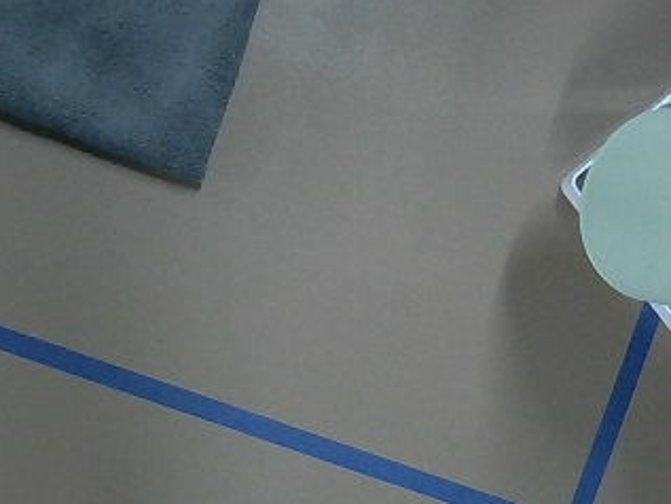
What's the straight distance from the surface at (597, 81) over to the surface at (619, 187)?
10.4 cm

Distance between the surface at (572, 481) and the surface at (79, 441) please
22.8 cm

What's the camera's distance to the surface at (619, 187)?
37.3 cm

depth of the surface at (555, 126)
45.8 cm

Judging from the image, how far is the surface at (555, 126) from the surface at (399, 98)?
7.4 cm

